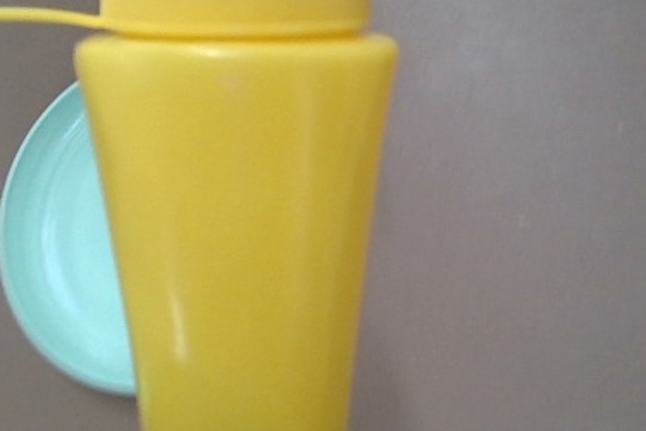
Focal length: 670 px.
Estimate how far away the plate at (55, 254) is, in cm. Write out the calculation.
Physical span ≈ 15.7 cm
Edge pixels: (31, 128), (78, 379)
Span in the image = √((78 − 31)² + (379 − 128)²) = 255 px
Distance = focal length × physical span / span in the image = 670 × 15.7 / 255 = 41.3 cm
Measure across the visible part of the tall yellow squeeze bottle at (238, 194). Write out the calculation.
Physical span ≈ 3.4 cm
Edge pixels: (105, 194), (372, 194)
Span in the image = 372 − 105 = 267 px
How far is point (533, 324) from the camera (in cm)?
34.6
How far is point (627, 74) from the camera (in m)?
0.360
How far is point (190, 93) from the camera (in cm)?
6.9
